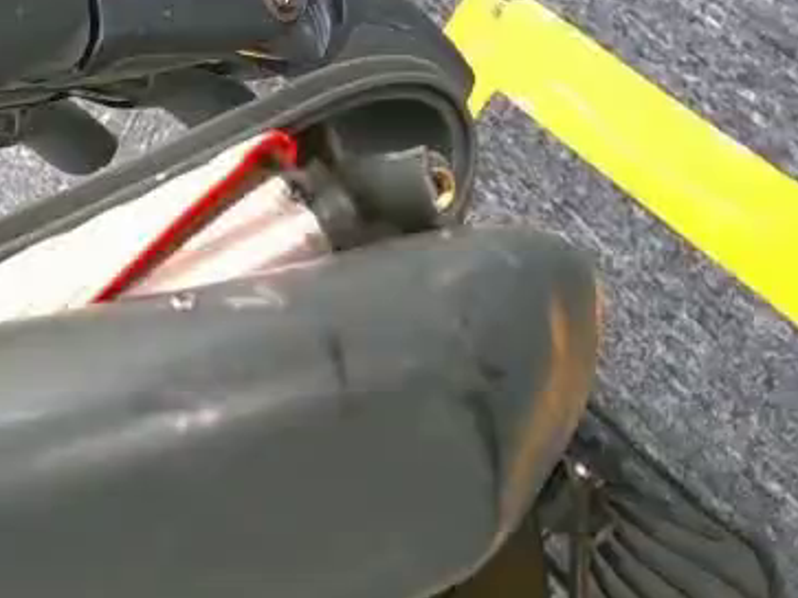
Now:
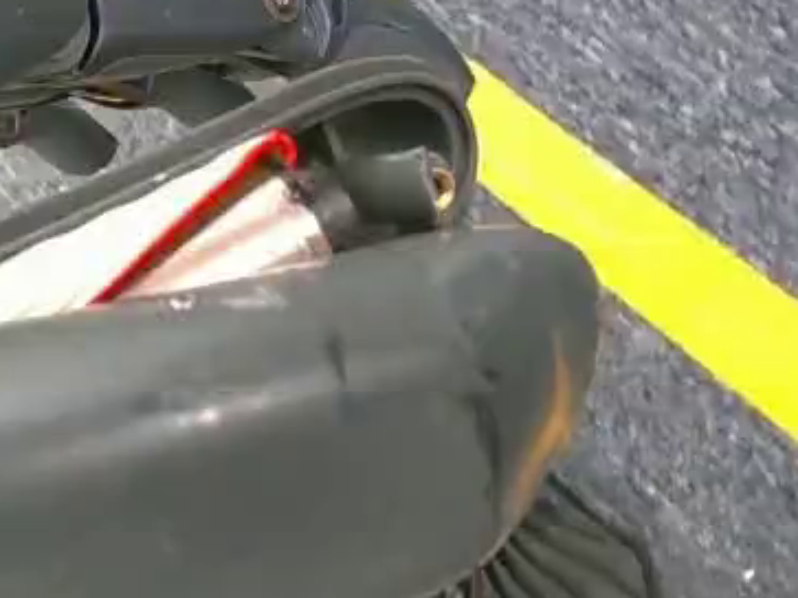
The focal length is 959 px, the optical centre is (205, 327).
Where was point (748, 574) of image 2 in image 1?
out of view
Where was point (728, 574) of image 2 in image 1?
out of view
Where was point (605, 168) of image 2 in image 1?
[724, 141]
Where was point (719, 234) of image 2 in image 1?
out of view
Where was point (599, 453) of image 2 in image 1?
[715, 447]
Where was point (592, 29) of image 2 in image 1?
out of view
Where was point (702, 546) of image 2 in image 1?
out of view
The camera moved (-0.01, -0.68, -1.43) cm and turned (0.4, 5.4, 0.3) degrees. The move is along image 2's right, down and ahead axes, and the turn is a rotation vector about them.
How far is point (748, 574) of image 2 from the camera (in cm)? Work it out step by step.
Match in image 1: out of view, so can't triangulate
Depth by eye: about 59.7 cm
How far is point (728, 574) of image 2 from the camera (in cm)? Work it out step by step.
Match in image 1: out of view, so can't triangulate
Depth by eye: about 60.3 cm
